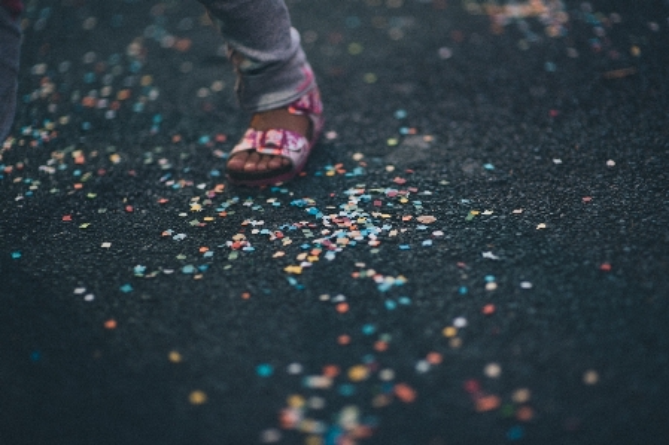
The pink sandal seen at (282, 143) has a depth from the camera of 0.803 meters.
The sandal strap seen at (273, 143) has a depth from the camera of 0.803 meters.
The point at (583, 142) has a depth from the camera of 0.828 meters.
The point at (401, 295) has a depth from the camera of 0.660 meters.
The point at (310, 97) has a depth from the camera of 0.843 meters.
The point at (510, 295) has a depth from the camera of 0.652 meters.
